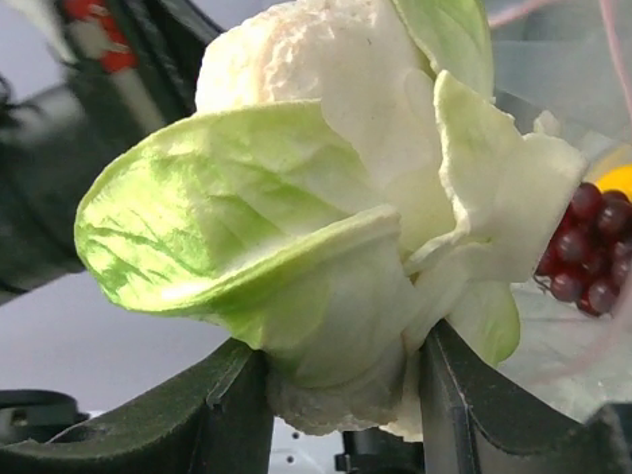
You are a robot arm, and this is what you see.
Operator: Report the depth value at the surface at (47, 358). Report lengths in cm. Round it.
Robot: 70 cm
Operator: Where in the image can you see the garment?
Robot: no garment in view
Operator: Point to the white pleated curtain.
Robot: no white pleated curtain visible
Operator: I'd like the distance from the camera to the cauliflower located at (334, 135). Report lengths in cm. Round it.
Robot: 11 cm
